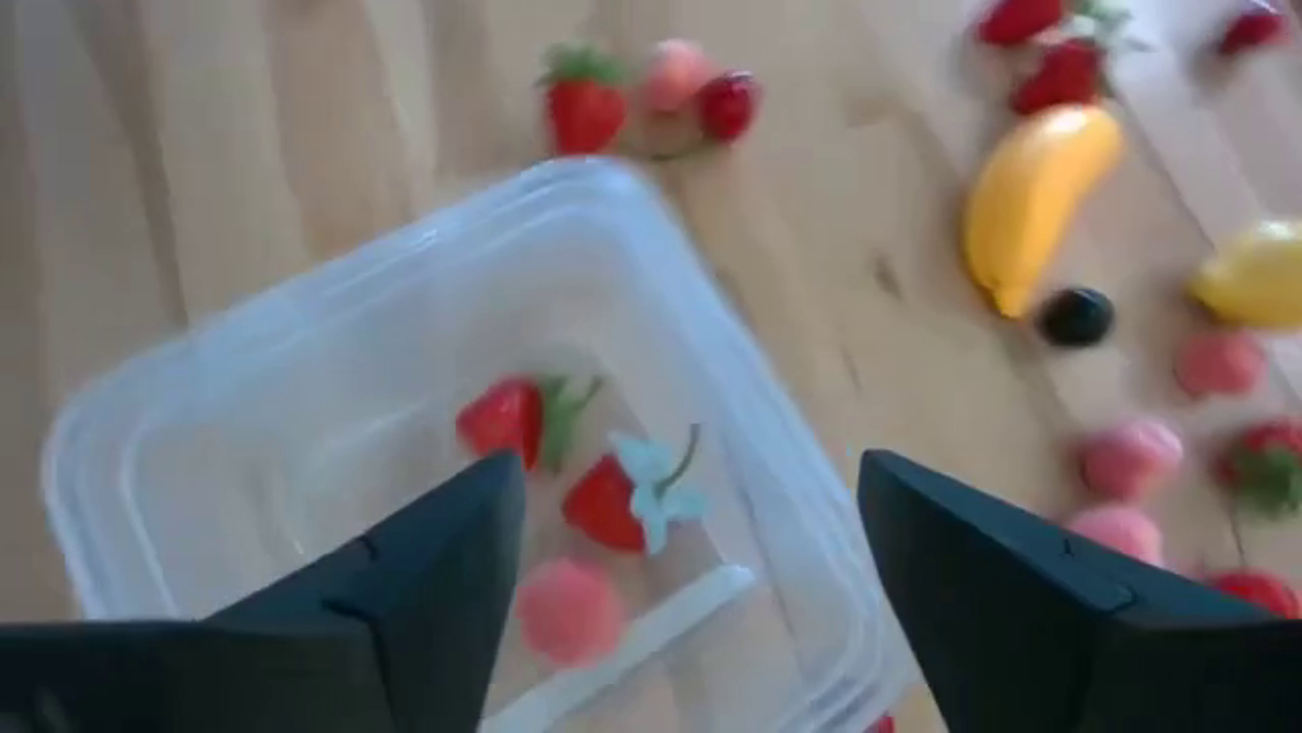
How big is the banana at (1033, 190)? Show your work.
Real span: about 8.2 cm
Opposite edges: (977, 284), (1085, 107)
Span in the image = sqrt((1085 - 977)^2 + (284 - 107)^2) = 207 px
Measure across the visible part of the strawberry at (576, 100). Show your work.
Real span: about 3.0 cm
Opposite edges: (546, 100), (625, 100)
Span in the image = 625 - 546 = 79 px
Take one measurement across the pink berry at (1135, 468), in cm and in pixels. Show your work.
Real span: about 2.5 cm
Opposite edges: (1118, 425), (1146, 493)
Span in the image = sqrt((1146 - 1118)^2 + (493 - 425)^2) = 74 px
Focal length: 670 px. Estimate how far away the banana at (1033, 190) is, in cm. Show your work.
Depth = focal length * real span / span in the image = 670 * 8.2 / 207 = 26.5 cm
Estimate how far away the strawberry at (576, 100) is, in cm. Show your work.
Depth = focal length * real span / span in the image = 670 * 3.0 / 79 = 25.4 cm
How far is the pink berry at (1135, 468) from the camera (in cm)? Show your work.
Depth = focal length * real span / span in the image = 670 * 2.5 / 74 = 22.6 cm
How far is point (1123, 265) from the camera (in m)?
0.275
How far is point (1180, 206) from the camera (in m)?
0.285
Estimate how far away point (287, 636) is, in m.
0.045
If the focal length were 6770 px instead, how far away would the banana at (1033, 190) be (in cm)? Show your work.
Depth = focal length * real span / span in the image = 6770 * 8.2 / 207 = 268.2 cm
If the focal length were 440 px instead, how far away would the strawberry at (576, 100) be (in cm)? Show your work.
Depth = focal length * real span / span in the image = 440 * 3.0 / 79 = 16.7 cm
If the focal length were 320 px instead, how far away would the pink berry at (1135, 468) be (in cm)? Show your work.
Depth = focal length * real span / span in the image = 320 * 2.5 / 74 = 10.8 cm
